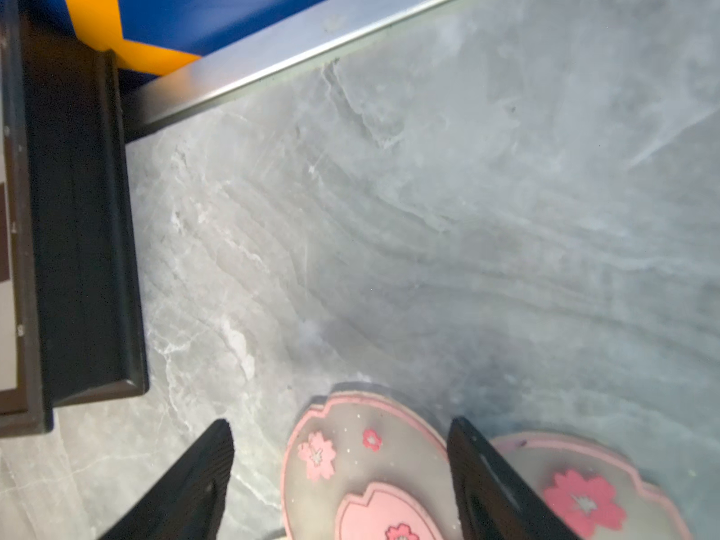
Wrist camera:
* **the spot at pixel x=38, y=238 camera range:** 4.0 inches.
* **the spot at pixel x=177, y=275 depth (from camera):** 5.1 inches.
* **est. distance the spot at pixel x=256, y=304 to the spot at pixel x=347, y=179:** 2.3 inches.
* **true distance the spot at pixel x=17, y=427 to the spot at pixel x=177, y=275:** 2.7 inches.
